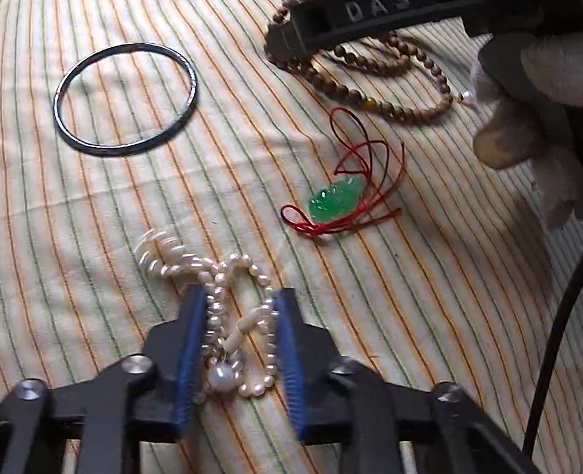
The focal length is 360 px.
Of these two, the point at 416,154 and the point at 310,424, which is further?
the point at 416,154

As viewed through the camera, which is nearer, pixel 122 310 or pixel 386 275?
pixel 122 310

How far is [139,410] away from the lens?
6.2cm

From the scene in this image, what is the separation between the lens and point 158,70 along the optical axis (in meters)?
0.15

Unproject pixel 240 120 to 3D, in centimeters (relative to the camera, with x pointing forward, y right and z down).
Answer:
(14.8, -2.1, -5.1)

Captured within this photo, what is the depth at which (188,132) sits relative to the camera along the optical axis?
0.14 m

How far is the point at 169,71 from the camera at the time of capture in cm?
15.0

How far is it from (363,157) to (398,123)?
1.35 inches

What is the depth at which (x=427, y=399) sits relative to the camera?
0.233ft

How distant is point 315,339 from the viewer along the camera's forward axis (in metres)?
0.09

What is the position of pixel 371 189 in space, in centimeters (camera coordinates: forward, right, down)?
(15.0, 3.5, -2.0)

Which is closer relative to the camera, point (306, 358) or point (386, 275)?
point (306, 358)

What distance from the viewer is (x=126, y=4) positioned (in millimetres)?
164

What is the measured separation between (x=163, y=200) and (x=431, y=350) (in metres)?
0.12

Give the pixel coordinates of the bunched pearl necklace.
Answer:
[231, 305]

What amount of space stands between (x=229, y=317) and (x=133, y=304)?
0.03 m

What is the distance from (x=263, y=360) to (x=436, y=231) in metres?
0.09

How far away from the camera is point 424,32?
0.698ft
